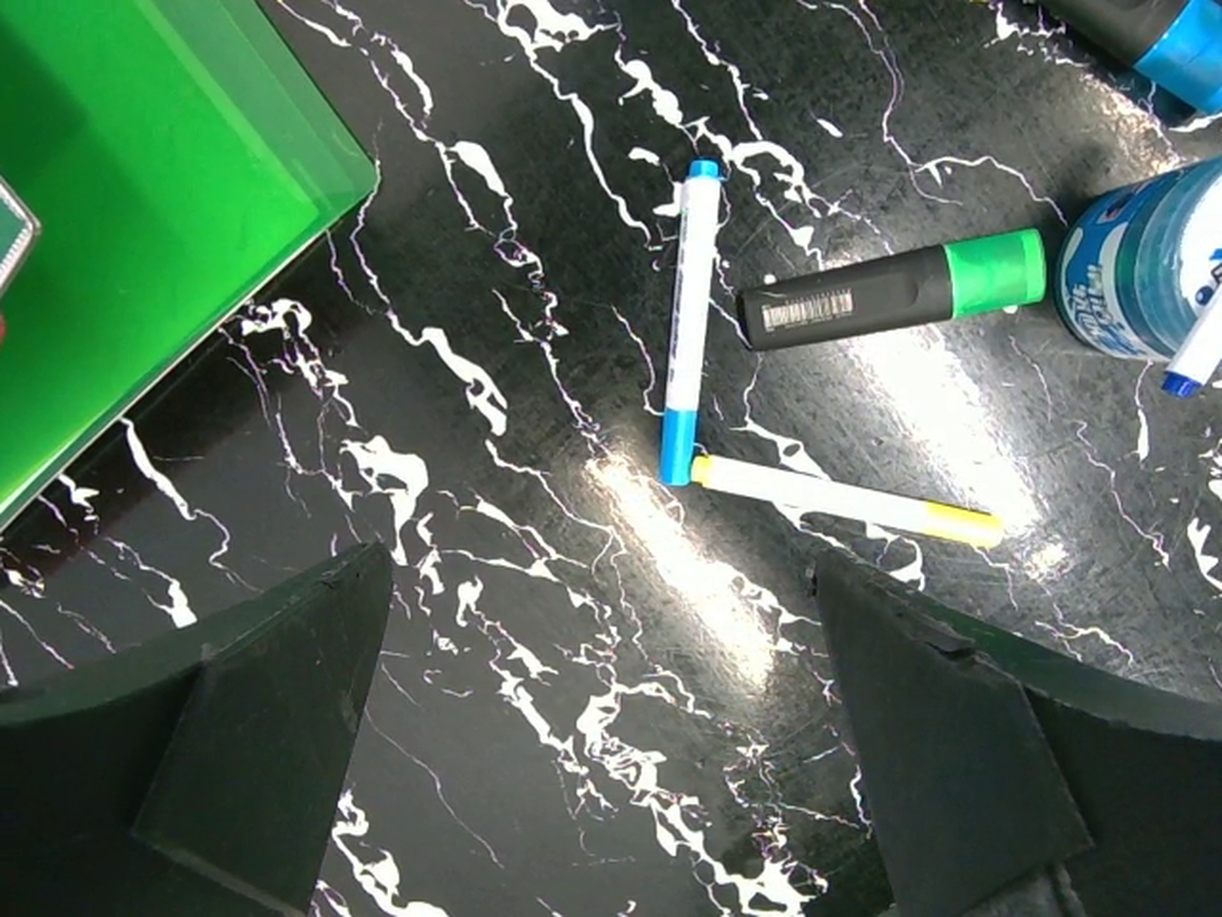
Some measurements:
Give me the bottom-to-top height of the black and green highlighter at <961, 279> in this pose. about 0.7 in
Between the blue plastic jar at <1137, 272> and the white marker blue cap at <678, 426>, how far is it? about 6.2 in
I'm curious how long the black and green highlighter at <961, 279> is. about 4.3 in
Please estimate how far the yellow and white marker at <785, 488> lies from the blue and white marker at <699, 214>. about 4.4 in
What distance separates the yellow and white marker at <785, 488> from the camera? about 11.7 in
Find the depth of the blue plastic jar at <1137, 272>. about 8.8 in
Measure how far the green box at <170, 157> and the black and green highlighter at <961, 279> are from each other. about 12.2 in
